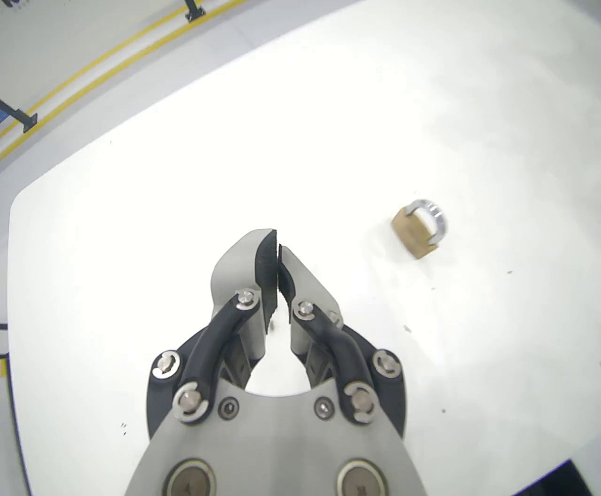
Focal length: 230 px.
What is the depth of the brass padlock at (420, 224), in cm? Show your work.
Physical size ≈ 4.4 cm
Edge pixels: (407, 205), (436, 248)
Size in pixels = √((436 - 407)² + (248 - 205)²) = 52 px
Depth = focal length · physical size / size in pixels = 230 · 4.4 / 52 = 19.5 cm
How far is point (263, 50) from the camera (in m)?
0.336
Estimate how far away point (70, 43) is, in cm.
124.7
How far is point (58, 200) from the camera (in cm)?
32.6
